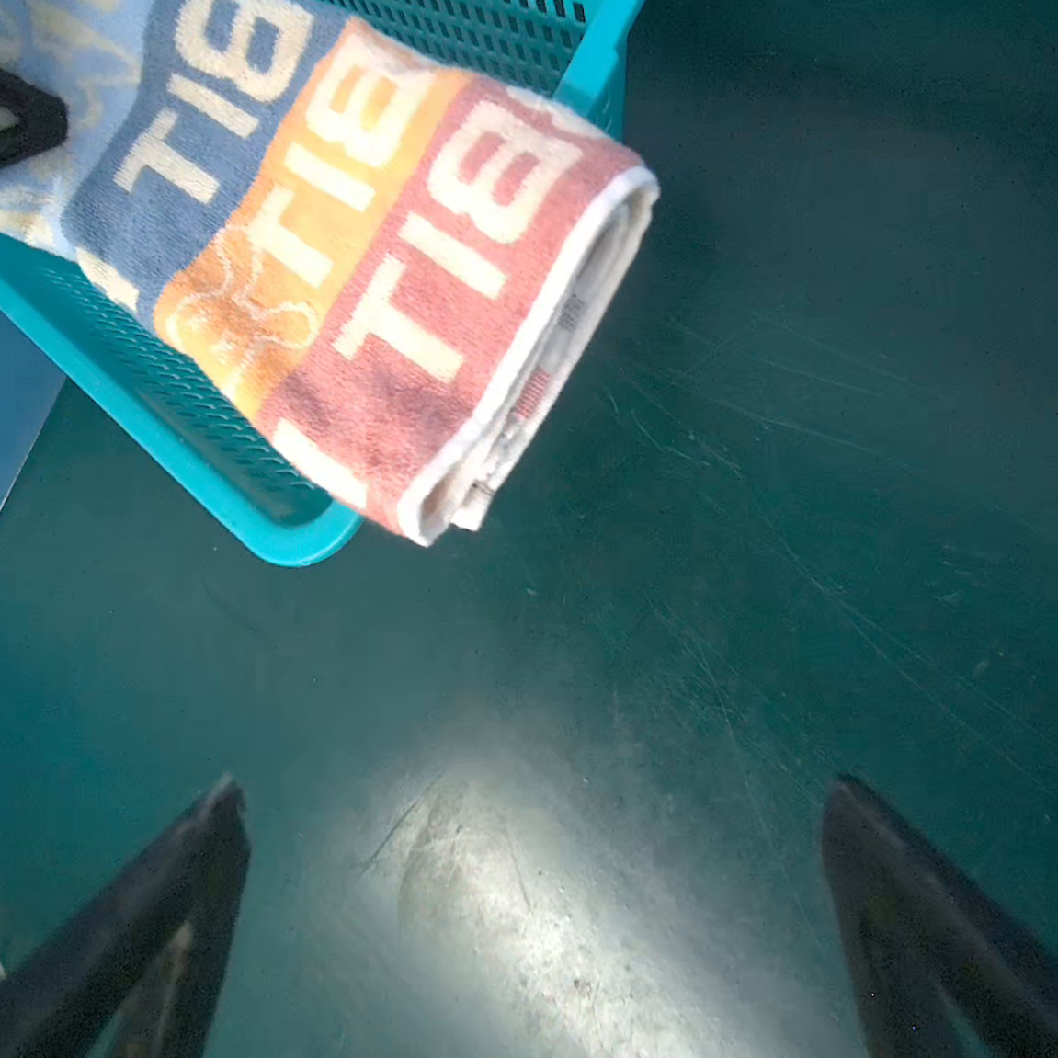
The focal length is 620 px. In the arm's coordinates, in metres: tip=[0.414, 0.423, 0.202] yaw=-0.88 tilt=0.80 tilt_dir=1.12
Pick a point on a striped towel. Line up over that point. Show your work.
Striped towel: at (379, 242)
Going straight down, the gripper lands at: (682, 705)
Error right in the image ≈ -0.081 m
Error up in the image ≈ 0.156 m
Image right, in the arm's axes = (cos(yaw), sin(yaw)) = (cos(-0.88), sin(-0.88)) = (0.637, -0.771)
Image up, in the arm's axes = (-sin(yaw), cos(yaw)) = (0.771, 0.637)
Move = error right * image right + error up * image up = -0.081 * (0.637, -0.771) + 0.156 * (0.771, 0.637) = (0.069, 0.162) m
Target = tip + move = (0.414, 0.423) + (0.069, 0.162) = (0.483, 0.585) m
Length of the move = sqrt(0.069^2 + 0.162^2) = 0.176 m
Lined up already (within 0.02 m)? 0.176 >= 0.02, so no
